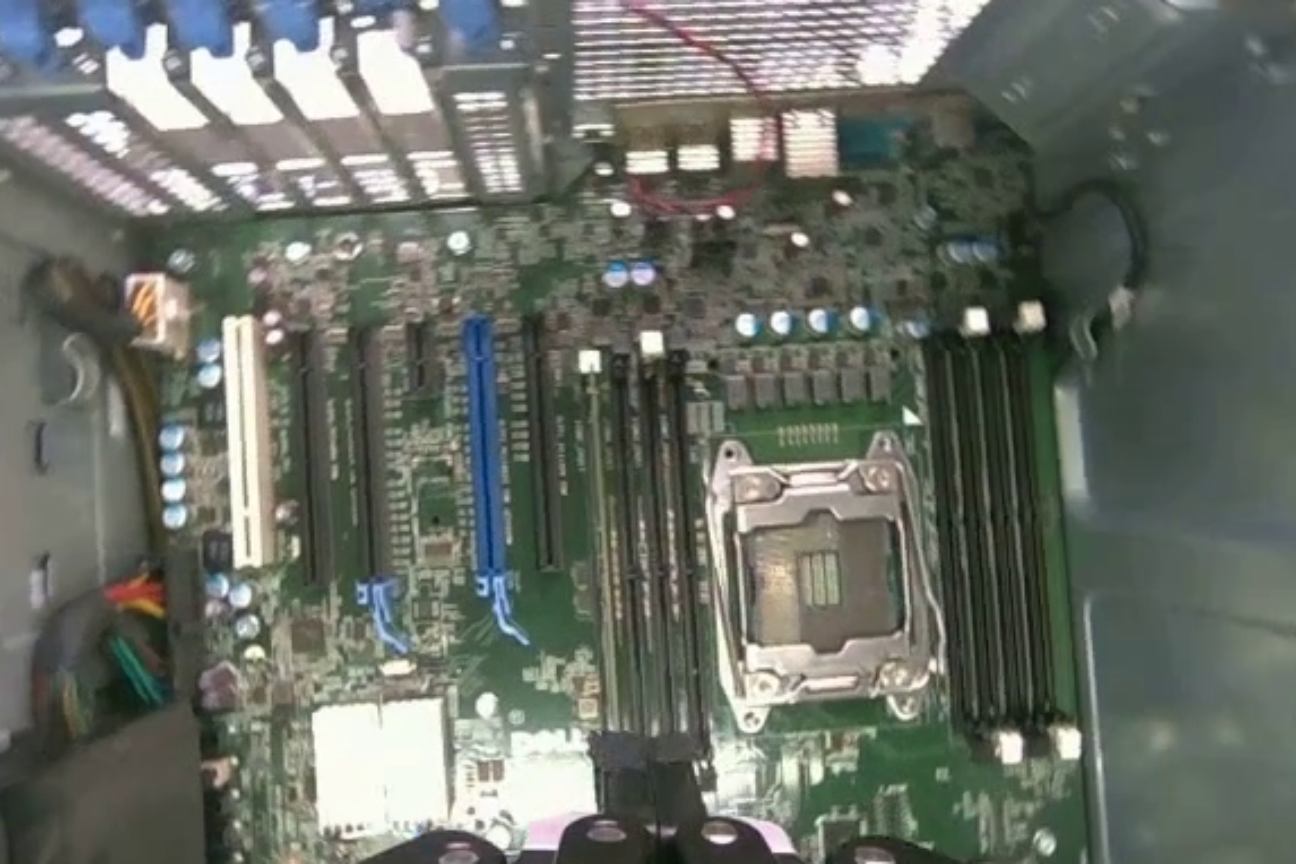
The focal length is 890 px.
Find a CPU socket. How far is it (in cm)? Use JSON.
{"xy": [824, 602], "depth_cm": 31.6}
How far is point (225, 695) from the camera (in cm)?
30.9
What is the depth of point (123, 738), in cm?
24.5
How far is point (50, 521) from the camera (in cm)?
26.2
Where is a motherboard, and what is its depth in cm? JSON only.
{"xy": [625, 458], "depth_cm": 31.5}
